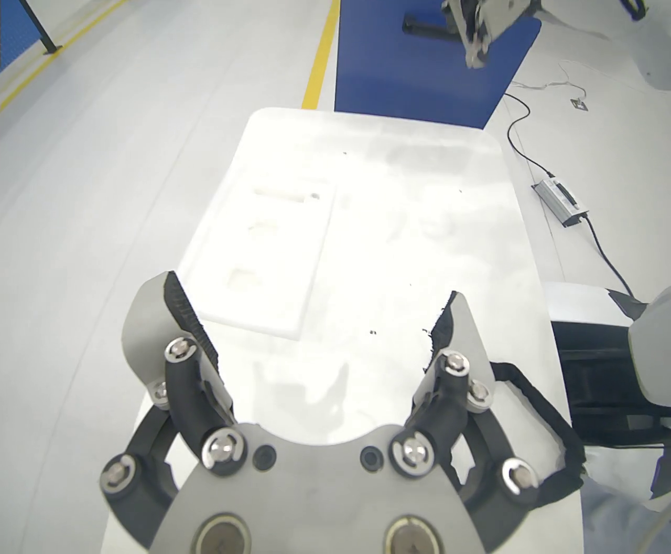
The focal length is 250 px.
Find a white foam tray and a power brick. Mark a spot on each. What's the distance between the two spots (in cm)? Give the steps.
White foam tray: at (262, 294), depth ~ 35.7 cm
Power brick: at (561, 201), depth ~ 121.6 cm
Difference across the image ~ 138.8 cm
Depth difference = 121.6 - 35.7 = 85.9 cm
Straight-line distance = sqrt(difference across the image**2 + depth difference**2) = sqrt(138.8**2 + 85.9**2) = 163.2 cm
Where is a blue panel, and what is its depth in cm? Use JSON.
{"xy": [420, 68], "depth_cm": 54.7}
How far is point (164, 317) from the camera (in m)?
0.090
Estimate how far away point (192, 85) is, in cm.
165.6
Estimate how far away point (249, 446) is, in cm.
6.0
